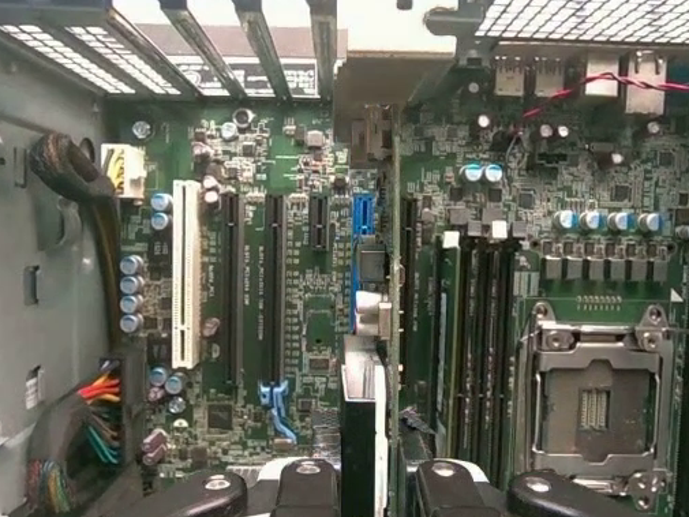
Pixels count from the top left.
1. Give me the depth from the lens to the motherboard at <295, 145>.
~0.254 m
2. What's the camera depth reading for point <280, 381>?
~0.257 m
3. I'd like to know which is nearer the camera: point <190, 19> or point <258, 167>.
point <190, 19>
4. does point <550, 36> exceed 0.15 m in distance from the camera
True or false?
true
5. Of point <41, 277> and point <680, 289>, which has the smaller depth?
point <41, 277>
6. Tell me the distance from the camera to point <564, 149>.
~0.255 m
